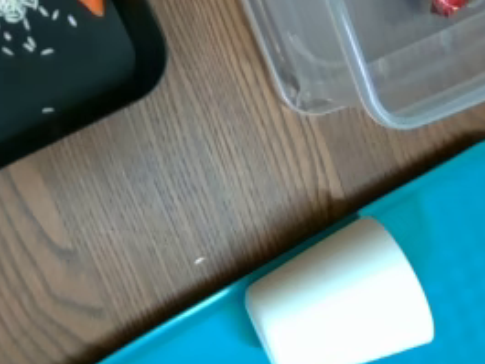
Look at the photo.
Input: open gripper how much for the white cup?
Output: 90 mm.
Input: From the camera, how far is the white cup?
Output: 319 mm.
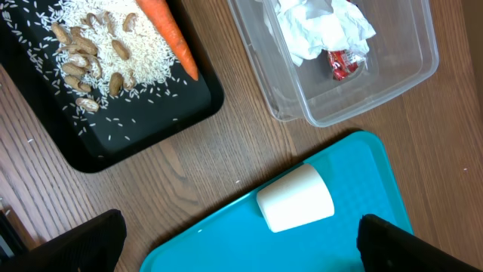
Input: From the camera, how far is the black tray seen at x=91, y=152?
Output: 299 mm.
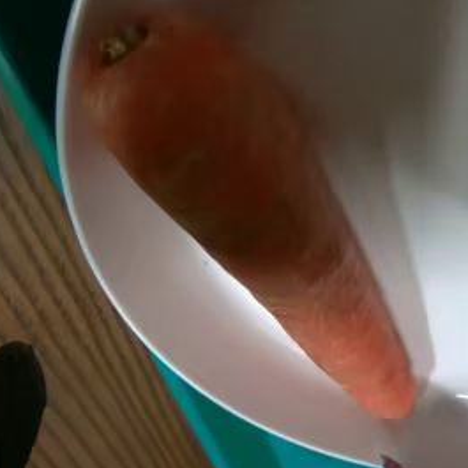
Input: From the camera, how far is the orange carrot?
Output: 83 mm.
